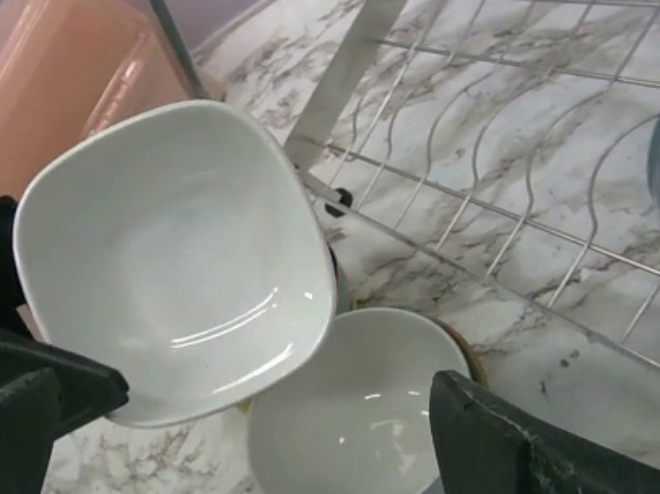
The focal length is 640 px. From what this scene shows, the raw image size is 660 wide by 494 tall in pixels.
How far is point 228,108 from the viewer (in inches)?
8.31

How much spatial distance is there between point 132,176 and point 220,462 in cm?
33.5

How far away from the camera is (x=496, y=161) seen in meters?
0.431

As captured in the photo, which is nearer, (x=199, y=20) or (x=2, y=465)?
(x=2, y=465)

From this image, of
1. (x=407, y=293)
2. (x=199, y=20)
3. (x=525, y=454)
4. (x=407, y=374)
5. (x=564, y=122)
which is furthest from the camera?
(x=199, y=20)

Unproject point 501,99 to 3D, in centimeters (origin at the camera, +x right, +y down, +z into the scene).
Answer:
(11.4, -9.7, 44.9)

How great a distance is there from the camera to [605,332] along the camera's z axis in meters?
0.338

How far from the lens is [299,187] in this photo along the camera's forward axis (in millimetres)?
211

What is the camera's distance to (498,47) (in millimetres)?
472

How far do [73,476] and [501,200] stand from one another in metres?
0.508

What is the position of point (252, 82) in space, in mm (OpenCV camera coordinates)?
(-84, -175, 694)

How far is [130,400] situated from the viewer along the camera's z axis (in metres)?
0.209

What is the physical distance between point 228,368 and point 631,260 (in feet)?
0.753

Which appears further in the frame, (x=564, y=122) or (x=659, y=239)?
(x=564, y=122)

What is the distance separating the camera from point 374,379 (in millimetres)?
346

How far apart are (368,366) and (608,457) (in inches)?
10.06

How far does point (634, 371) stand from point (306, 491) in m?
0.171

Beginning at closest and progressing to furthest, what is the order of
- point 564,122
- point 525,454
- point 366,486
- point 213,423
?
point 525,454 → point 366,486 → point 564,122 → point 213,423

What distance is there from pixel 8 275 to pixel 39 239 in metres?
0.076

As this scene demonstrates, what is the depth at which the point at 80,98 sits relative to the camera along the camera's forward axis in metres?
0.619

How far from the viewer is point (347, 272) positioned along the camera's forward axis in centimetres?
48.0

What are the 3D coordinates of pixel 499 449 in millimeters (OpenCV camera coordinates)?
(28, 33, 104)

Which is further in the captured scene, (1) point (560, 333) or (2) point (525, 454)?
(1) point (560, 333)
